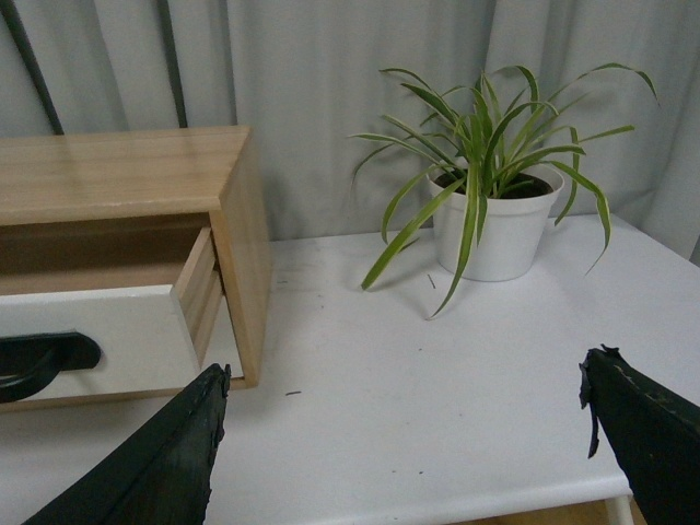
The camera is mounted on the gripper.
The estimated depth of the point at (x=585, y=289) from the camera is 58.6 centimeters.
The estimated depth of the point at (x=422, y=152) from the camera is 62.8 centimeters.
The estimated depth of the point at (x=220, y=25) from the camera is 54.7 centimeters.
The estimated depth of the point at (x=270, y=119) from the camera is 61.4 centimeters.
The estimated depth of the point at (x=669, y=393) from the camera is 8.1 centimeters.
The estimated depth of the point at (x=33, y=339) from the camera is 25.5 centimeters.
